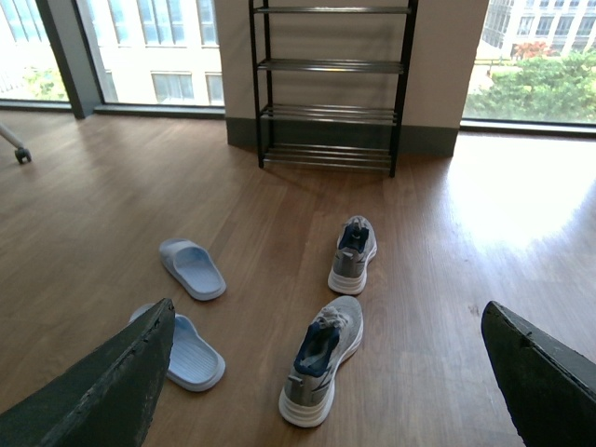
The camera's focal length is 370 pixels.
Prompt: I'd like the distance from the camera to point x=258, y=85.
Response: 135 centimeters

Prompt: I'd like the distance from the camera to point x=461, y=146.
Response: 161 centimeters

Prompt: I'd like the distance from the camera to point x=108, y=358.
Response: 7 centimeters

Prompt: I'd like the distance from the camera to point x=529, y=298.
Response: 82 centimeters

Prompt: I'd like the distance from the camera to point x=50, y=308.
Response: 79 centimeters

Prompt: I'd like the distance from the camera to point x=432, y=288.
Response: 84 centimeters

